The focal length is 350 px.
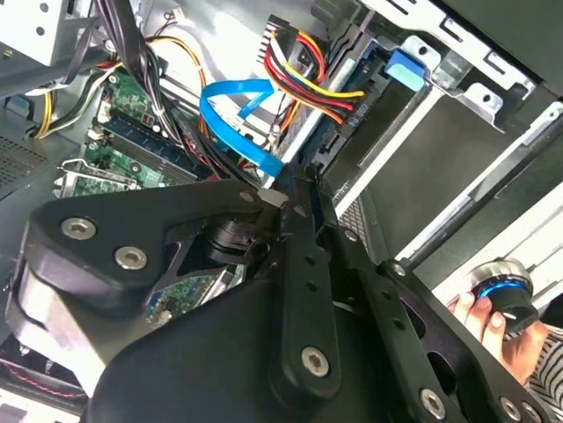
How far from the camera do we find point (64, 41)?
21.3cm

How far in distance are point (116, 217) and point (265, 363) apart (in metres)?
0.04

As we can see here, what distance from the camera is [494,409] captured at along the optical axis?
7.5cm

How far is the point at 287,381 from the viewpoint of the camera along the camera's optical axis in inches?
2.28

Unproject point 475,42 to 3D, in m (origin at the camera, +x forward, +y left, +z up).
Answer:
(0.128, -0.073, 0.062)

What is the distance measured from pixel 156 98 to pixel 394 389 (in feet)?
0.74

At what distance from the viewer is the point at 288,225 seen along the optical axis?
10.8 cm

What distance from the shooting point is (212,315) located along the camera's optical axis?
0.236 feet

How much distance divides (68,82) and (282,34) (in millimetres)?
157

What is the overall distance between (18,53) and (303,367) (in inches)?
8.59

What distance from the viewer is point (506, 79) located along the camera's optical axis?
134mm

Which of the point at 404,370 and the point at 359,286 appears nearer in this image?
the point at 404,370

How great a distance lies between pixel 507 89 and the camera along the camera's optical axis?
13.6 cm

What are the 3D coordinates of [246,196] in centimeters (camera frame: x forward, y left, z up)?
(11.2, 1.1, 0.4)

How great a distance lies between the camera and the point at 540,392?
2.071 feet

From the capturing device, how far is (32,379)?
294 millimetres

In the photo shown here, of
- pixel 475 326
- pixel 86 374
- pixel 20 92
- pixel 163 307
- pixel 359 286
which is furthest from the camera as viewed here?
pixel 163 307

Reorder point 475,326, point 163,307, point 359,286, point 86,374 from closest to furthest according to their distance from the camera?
point 86,374 < point 359,286 < point 475,326 < point 163,307

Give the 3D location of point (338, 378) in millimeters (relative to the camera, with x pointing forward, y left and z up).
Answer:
(62, -10, -30)

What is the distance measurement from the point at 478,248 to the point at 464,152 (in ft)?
0.21

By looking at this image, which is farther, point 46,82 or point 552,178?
point 46,82

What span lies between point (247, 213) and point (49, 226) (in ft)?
0.17

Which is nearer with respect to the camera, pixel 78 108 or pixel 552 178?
pixel 552 178
